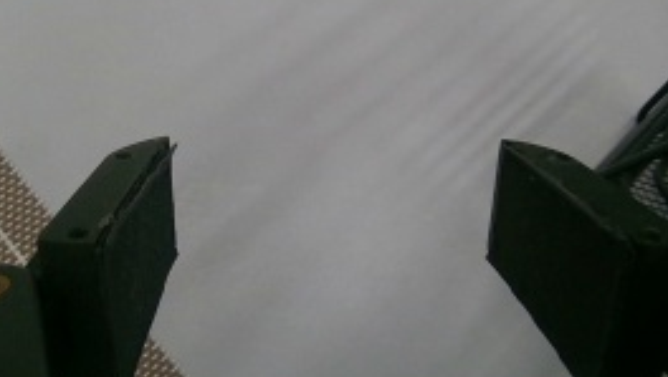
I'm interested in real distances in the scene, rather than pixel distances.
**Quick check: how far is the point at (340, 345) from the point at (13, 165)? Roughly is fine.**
roughly 10 cm

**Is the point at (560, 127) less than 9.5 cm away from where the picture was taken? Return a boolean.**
false

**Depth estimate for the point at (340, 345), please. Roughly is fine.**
Estimated at 15 cm.

